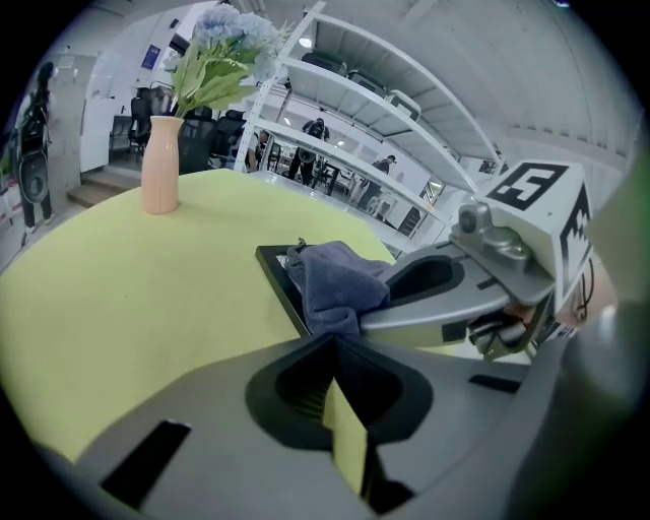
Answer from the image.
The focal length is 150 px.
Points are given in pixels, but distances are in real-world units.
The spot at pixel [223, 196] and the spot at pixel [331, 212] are thirty-five centimetres apart.
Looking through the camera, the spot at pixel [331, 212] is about fifty-four centimetres away.
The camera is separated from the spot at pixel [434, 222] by one hundred sixty-eight centimetres.
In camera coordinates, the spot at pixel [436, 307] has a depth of eight centimetres.
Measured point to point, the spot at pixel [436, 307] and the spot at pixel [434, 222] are two hundred ten centimetres apart.
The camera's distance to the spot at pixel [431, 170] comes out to one hundred thirty-nine centimetres.
